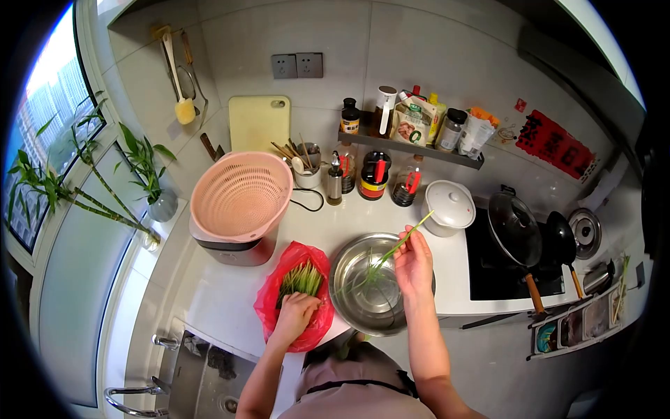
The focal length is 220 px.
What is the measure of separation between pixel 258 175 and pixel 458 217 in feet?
2.196

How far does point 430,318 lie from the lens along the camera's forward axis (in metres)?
0.330

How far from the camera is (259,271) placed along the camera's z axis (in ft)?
2.235

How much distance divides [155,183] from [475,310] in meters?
1.205

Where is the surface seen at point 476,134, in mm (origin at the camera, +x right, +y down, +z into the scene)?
(473, -233, 549)

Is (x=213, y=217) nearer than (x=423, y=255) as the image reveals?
No

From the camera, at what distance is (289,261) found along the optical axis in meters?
0.639

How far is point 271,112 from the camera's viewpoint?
70.6 cm

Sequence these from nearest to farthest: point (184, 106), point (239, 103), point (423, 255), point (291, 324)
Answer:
point (423, 255) → point (291, 324) → point (184, 106) → point (239, 103)

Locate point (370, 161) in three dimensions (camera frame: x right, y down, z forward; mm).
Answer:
(143, -160, 747)

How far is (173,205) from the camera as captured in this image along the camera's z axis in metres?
0.607

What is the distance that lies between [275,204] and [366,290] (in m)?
0.392

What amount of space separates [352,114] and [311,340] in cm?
64.2

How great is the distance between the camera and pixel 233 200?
0.557 m

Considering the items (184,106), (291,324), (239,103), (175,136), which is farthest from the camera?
(239,103)

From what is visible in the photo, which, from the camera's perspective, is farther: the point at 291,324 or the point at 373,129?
the point at 373,129

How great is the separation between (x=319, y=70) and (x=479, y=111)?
52.6cm

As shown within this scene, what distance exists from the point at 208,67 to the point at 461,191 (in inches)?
43.36

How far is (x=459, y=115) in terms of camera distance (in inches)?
20.50

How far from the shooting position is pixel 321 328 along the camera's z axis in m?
0.508

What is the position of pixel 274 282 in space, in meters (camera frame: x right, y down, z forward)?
(-0.178, 0.242, 0.633)

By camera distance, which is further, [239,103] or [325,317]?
[239,103]

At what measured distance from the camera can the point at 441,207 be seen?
67.5 cm
